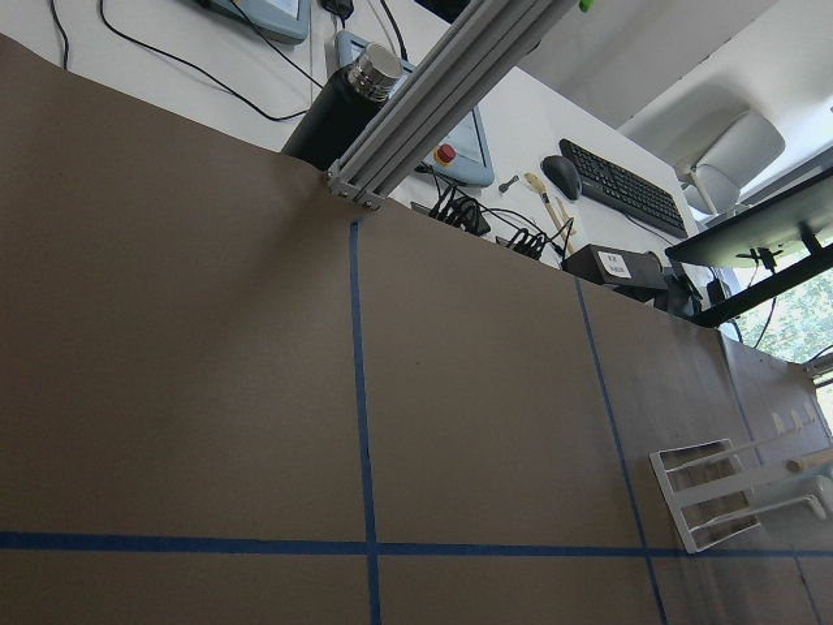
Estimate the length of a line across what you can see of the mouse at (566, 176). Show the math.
Actual span: about 10.1 cm
Edge pixels: (547, 157), (581, 191)
Span in pixels = sqrt((581 - 547)^2 + (191 - 157)^2) = 48 px
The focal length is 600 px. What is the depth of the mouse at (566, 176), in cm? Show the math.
Depth = focal length * actual span / span in pixels = 600 * 10.1 / 48 = 126.2 cm
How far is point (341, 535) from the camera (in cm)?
49.6
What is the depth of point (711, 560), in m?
0.799
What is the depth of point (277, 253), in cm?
58.8
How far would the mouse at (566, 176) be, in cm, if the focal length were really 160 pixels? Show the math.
Depth = focal length * actual span / span in pixels = 160 * 10.1 / 48 = 33.7 cm
